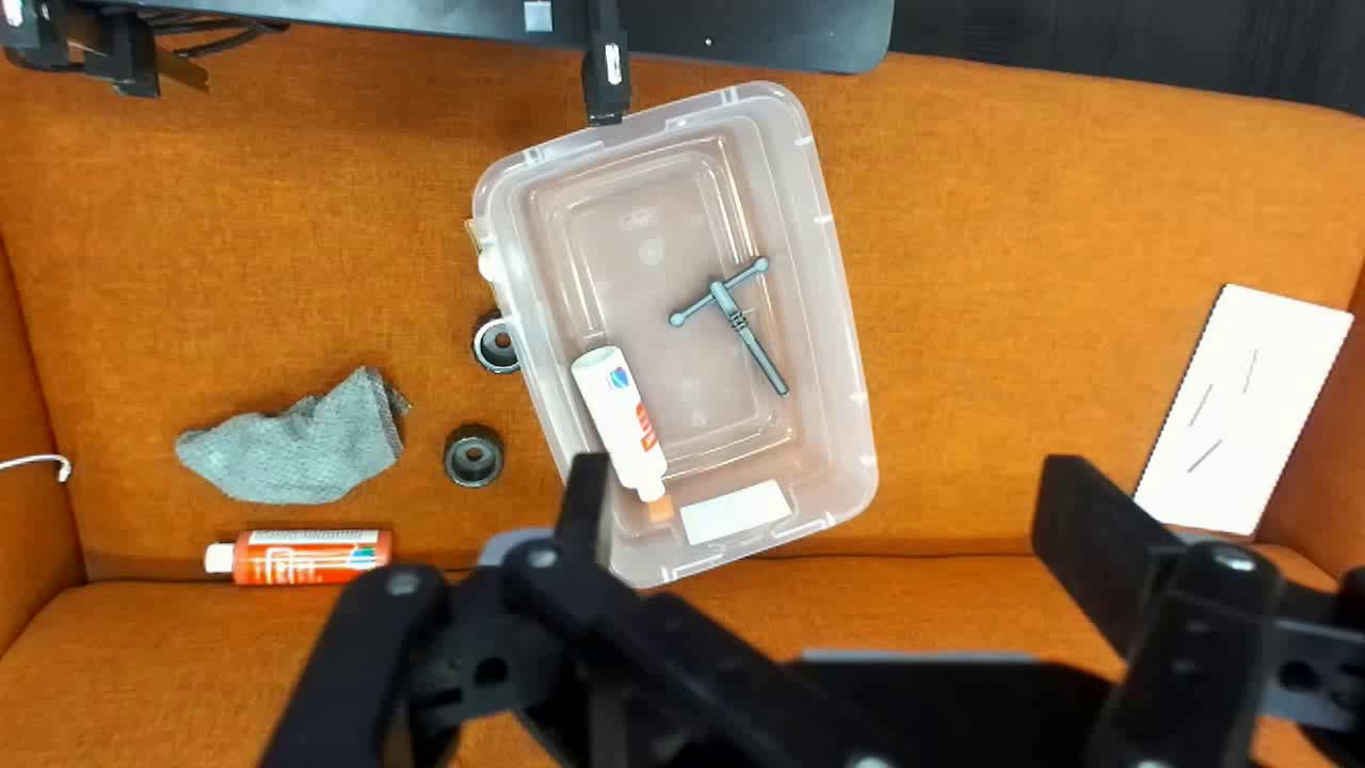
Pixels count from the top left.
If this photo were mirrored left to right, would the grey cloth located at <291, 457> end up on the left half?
no
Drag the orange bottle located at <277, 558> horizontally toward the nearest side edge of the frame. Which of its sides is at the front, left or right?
left
